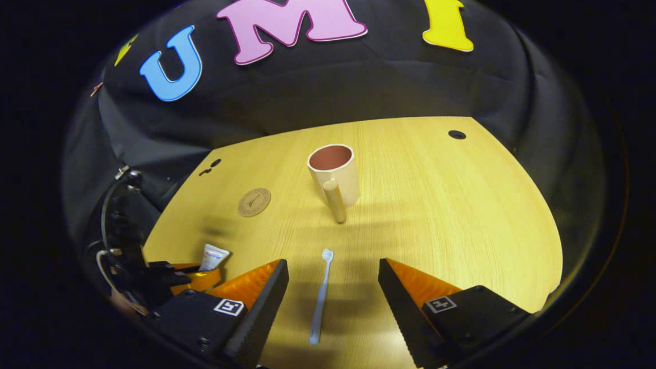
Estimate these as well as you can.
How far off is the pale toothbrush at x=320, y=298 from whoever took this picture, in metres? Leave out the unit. 0.203
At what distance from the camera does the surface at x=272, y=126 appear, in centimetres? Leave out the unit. 59.4
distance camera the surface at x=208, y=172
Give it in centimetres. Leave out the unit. 58.7
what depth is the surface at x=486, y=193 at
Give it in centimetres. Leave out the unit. 24.8
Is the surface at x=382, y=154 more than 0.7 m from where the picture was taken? no
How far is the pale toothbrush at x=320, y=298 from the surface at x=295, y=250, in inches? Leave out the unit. 4.0
